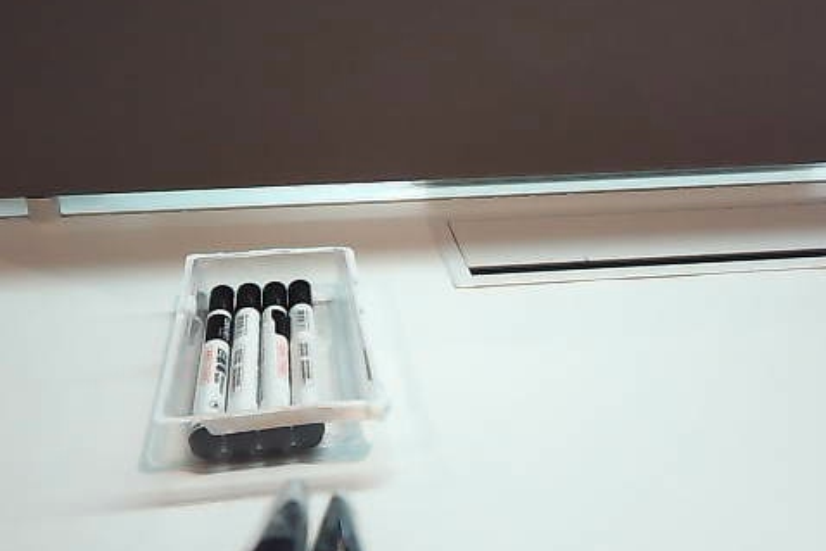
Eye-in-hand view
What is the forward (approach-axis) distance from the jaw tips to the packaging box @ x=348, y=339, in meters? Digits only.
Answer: 0.282
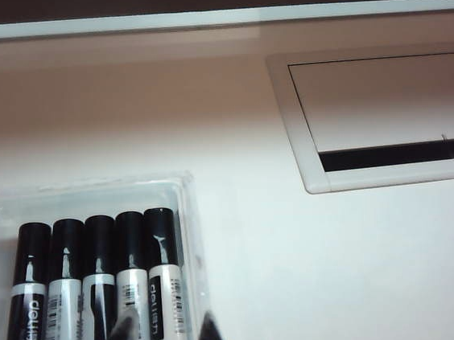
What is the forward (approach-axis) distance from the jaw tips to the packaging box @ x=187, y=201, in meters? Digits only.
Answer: 0.108
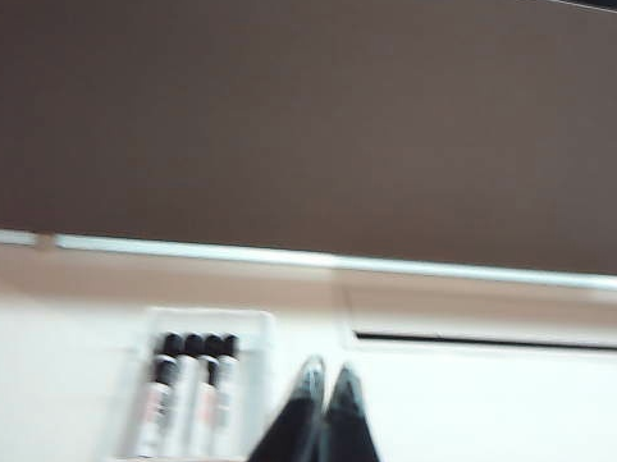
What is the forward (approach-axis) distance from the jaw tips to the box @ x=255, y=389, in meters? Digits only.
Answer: 0.240
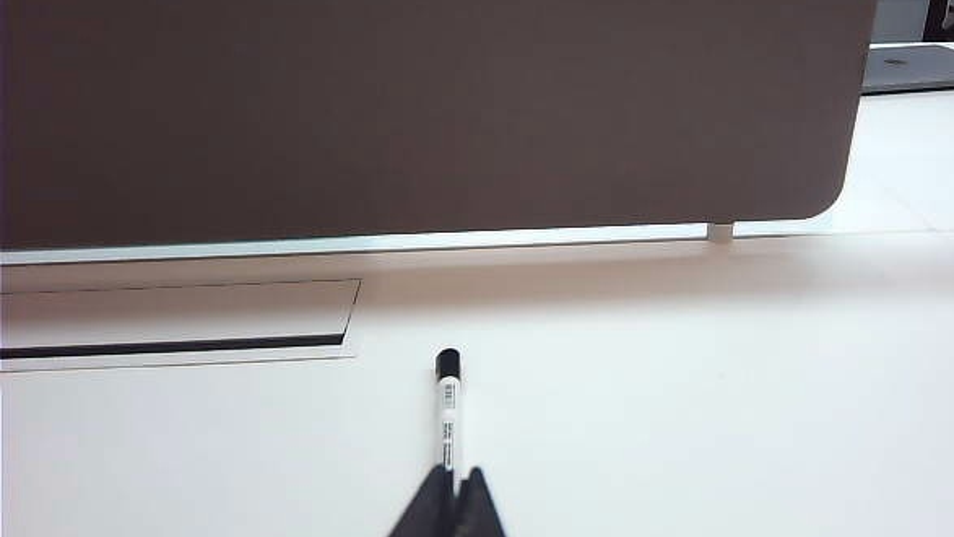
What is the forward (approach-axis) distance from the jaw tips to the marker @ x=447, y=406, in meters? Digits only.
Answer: 0.260
